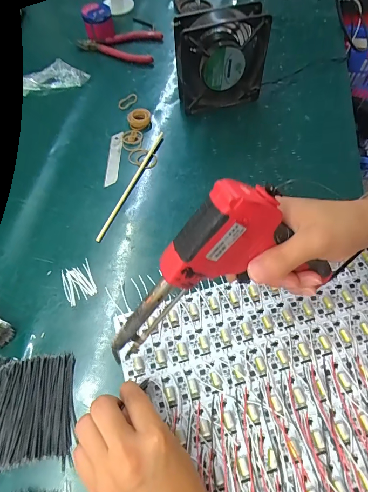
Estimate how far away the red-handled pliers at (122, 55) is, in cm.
55.8
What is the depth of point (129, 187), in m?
0.415
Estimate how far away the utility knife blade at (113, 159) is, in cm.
44.1
